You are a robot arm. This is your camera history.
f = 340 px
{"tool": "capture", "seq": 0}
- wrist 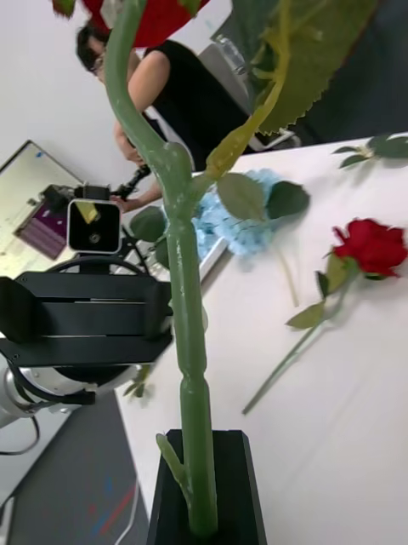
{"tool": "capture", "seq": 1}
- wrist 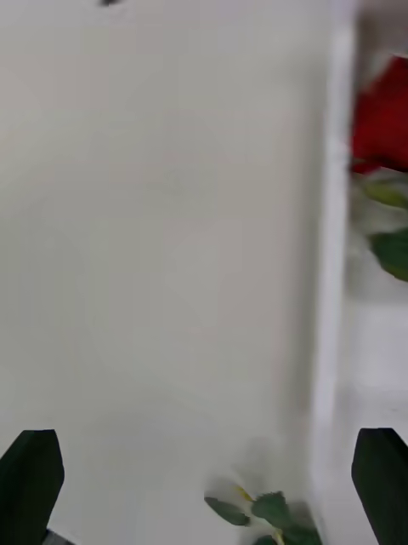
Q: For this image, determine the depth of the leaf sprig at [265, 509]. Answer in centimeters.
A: 25 cm
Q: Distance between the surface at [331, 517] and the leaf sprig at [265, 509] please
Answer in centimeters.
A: 6 cm
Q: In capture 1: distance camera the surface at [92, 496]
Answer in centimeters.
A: 35 cm
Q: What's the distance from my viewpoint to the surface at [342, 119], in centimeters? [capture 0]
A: 223 cm
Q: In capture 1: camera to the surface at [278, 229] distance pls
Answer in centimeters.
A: 28 cm
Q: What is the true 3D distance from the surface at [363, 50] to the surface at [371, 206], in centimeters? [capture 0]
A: 284 cm
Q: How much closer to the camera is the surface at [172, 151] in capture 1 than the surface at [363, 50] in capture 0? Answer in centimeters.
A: 227 cm
